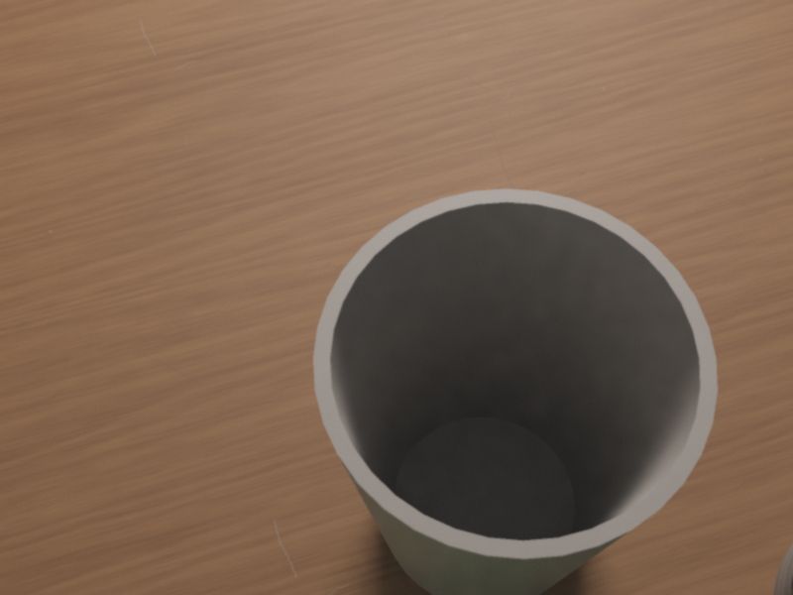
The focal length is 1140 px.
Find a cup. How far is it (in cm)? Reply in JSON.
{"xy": [511, 387], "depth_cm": 27.3}
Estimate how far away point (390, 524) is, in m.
0.203
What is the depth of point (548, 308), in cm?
24.3
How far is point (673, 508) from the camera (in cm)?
28.1
